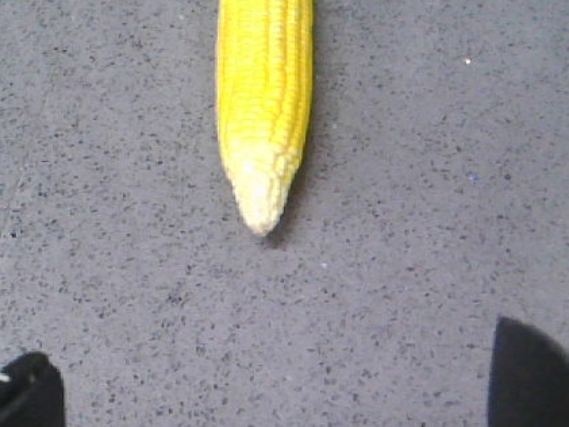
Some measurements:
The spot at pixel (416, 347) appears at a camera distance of 27.5cm.
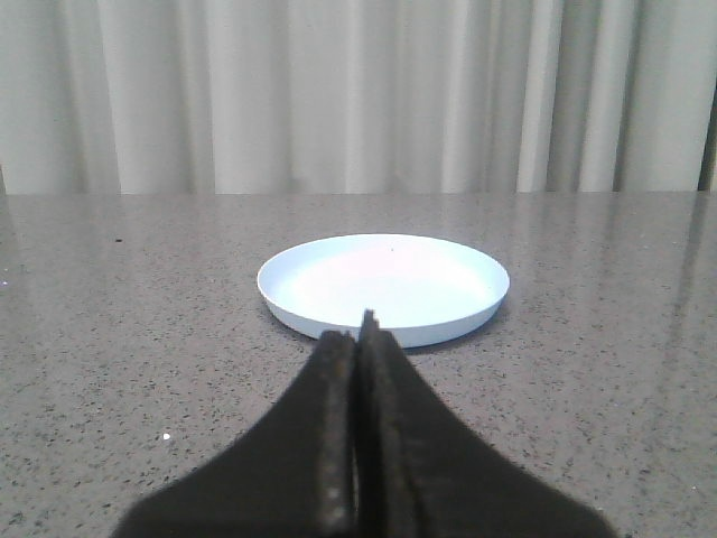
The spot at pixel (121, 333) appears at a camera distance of 36.3cm.
